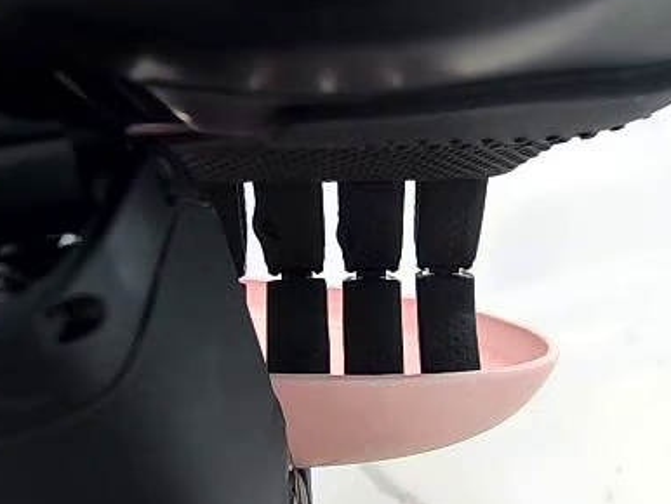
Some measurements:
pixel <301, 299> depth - 151 millimeters
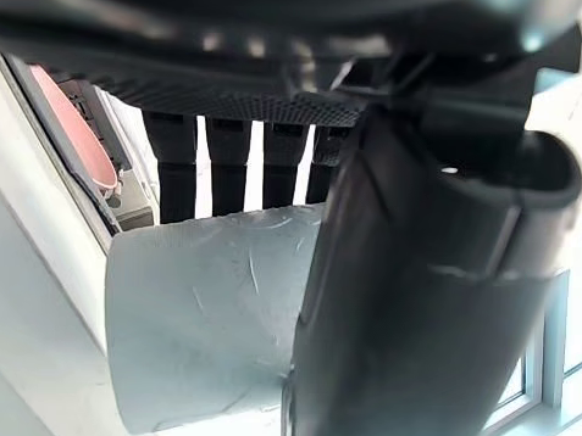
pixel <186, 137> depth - 127 millimeters
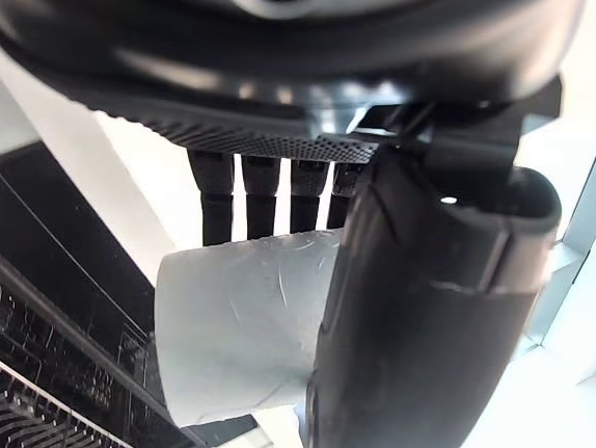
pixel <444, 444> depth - 62 millimeters
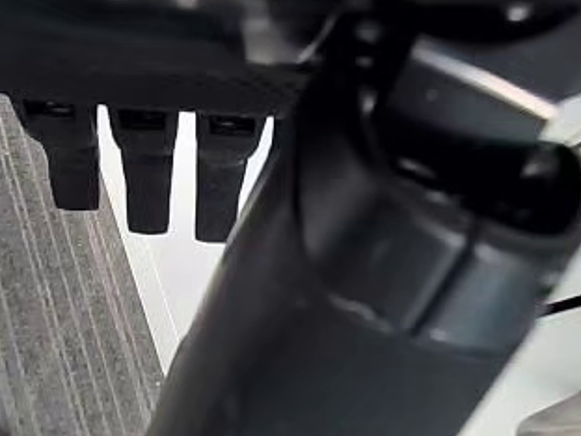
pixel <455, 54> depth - 52 millimeters
